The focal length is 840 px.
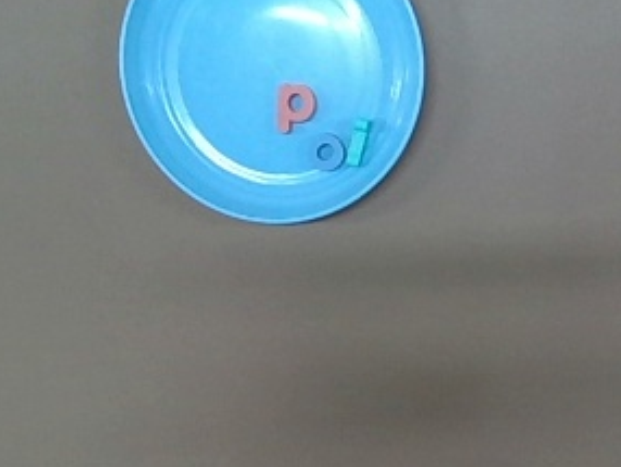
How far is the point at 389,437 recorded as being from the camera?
0.60m

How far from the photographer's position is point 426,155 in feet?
1.84

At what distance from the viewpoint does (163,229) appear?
609mm

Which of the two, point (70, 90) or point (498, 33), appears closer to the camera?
point (498, 33)

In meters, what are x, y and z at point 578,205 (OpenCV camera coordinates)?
(0.179, -0.019, 0.546)

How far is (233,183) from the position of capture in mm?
580

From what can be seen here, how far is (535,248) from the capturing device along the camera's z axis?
557 mm

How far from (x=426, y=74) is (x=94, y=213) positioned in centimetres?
25.3

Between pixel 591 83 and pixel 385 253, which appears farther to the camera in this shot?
pixel 385 253

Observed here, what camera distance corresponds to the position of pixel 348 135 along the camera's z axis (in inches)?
22.21

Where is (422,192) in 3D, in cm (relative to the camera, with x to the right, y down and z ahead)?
(7.6, -2.8, 56.6)

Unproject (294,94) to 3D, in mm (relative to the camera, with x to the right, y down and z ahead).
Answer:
(-9, -91, 566)

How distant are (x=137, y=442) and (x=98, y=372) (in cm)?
6.0

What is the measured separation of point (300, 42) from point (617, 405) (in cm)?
32.8

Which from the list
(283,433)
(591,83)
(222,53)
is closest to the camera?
(591,83)

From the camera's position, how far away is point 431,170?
22.16 inches

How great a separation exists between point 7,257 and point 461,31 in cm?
36.1

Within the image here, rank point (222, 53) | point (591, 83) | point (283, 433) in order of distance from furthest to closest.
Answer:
point (283, 433) → point (222, 53) → point (591, 83)

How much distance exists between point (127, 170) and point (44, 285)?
0.356 feet

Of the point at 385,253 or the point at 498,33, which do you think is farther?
the point at 385,253

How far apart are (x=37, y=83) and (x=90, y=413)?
24.2 centimetres

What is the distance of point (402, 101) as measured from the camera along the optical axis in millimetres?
544

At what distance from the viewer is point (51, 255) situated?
2.066ft
